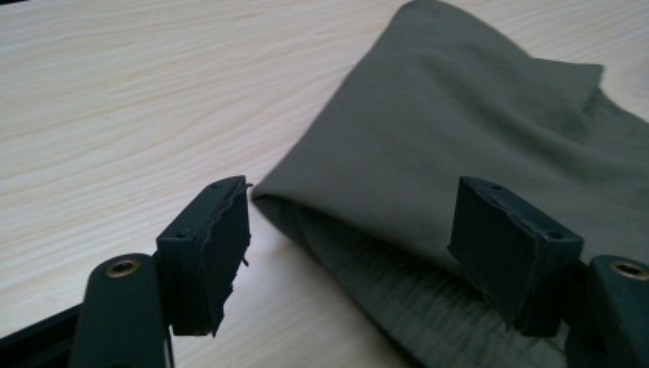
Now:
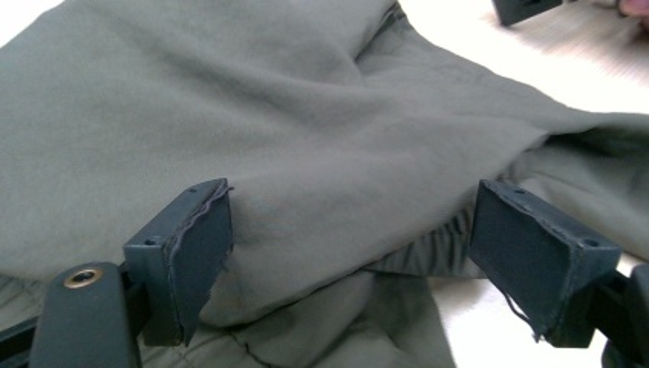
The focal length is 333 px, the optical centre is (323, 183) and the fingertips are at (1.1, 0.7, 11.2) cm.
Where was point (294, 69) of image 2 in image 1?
[545, 124]
